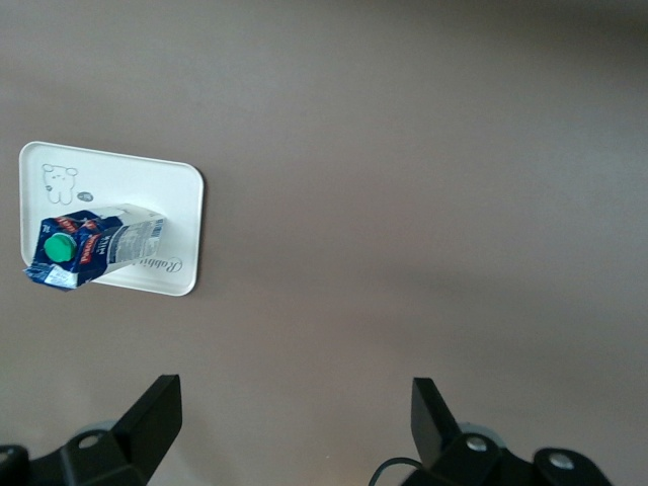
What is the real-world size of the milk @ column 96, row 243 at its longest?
About 192 millimetres.
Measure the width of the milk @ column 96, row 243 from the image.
Around 90 millimetres, I'd say.
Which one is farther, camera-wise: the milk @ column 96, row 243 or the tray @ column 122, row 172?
Farther: the tray
